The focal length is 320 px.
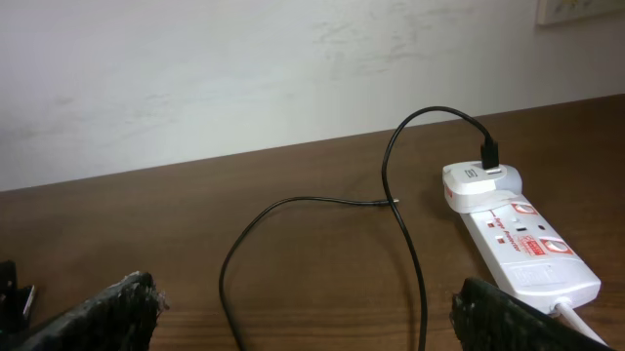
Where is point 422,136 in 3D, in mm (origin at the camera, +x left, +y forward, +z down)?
(-200, 564, -69)

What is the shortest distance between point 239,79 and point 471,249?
18.53 inches

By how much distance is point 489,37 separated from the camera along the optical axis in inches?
20.40

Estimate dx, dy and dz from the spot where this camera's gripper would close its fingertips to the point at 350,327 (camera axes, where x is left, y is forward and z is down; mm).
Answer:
(-35, 178, 97)

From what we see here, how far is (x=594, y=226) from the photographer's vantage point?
1.022 ft

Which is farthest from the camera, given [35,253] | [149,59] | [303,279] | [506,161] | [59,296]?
[149,59]

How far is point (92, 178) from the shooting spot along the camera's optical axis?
714 millimetres

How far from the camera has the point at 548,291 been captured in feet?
0.79

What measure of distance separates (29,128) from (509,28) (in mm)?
946

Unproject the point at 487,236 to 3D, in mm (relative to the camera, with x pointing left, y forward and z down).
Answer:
(-168, 297, 59)

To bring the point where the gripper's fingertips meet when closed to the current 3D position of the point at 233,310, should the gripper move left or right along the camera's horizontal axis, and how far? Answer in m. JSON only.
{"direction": "left", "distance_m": 0.075}

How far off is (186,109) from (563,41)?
673 mm

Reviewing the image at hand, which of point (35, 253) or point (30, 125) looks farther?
point (30, 125)

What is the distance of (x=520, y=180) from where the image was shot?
32.5 cm

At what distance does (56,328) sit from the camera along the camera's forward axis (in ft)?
0.20

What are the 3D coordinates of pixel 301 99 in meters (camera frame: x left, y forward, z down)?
(0.016, 0.599, -0.141)

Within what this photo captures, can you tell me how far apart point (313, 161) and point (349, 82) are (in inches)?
6.24

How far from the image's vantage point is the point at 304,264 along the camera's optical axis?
349 mm

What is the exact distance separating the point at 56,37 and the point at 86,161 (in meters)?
0.26

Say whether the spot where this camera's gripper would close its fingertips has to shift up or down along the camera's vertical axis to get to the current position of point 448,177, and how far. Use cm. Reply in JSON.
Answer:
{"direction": "up", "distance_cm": 3.1}

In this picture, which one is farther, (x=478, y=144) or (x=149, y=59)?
(x=149, y=59)

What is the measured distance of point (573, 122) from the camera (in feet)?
1.62

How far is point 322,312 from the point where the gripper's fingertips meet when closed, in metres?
0.22

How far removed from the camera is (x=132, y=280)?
0.08 meters

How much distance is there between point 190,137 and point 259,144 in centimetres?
14.3

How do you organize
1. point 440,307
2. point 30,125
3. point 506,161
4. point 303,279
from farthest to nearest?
point 30,125
point 506,161
point 303,279
point 440,307

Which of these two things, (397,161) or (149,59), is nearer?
(397,161)
